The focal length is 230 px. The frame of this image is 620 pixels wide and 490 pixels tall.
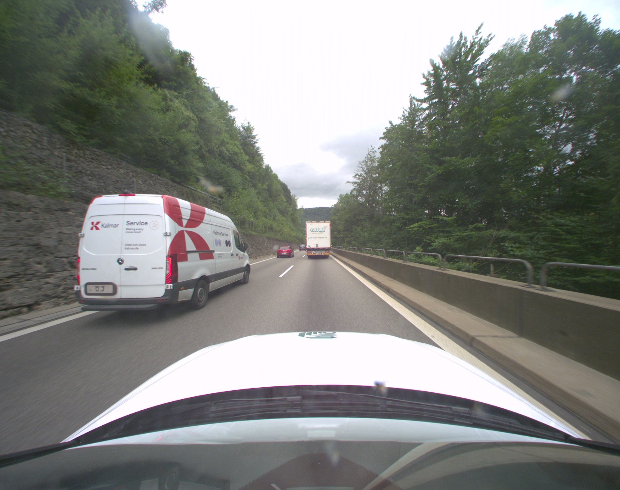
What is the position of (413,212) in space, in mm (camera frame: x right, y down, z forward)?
(9632, -2980, 22414)

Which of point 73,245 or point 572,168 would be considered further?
point 572,168

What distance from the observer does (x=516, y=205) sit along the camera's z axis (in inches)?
595

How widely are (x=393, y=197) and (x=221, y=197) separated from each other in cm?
1847

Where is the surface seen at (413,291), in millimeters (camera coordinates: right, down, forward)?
(2795, 1332, 6561)

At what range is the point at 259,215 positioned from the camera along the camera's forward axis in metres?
33.7

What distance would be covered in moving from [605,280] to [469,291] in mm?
8673

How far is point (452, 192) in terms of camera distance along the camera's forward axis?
1633 cm

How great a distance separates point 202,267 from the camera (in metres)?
5.63

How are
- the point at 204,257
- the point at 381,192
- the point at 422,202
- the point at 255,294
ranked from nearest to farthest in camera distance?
the point at 204,257, the point at 255,294, the point at 422,202, the point at 381,192

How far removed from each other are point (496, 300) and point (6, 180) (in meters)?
10.4

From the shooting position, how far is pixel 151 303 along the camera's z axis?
12.6 ft

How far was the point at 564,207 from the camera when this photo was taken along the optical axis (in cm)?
1161

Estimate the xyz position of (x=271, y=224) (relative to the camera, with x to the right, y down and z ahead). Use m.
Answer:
(-6.96, -3.14, 37.56)

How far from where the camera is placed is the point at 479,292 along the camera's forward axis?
4273 millimetres

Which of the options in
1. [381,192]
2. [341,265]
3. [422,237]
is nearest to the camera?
[341,265]

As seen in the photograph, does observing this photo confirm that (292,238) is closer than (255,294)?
No

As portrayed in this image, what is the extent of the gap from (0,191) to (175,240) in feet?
14.3

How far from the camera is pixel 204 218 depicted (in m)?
6.06

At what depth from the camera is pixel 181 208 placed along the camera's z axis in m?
5.06

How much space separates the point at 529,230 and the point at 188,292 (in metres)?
16.3

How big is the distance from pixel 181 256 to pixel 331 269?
9833 mm

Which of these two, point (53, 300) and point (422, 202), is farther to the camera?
point (422, 202)
